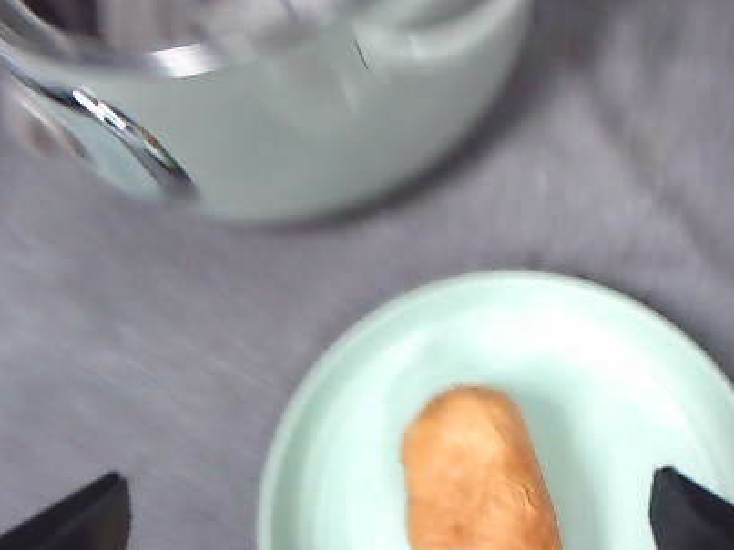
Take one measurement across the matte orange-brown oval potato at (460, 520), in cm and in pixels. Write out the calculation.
Physical span ≈ 5.3 cm
Edges: (408, 537), (547, 494)
Apparent span = √((547 − 408)² + (537 − 494)²) = 145 px
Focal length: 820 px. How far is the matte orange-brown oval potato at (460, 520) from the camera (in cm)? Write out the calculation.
Distance from the camera = focal length × physical span ÷ apparent span = 820 × 5.3 ÷ 145 = 30.0 cm
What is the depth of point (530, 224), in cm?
38.7
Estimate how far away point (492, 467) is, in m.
0.296
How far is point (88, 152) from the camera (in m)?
0.355
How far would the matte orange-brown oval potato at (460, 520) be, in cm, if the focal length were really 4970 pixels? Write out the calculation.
Distance from the camera = focal length × physical span ÷ apparent span = 4970 × 5.3 ÷ 145 = 181.7 cm
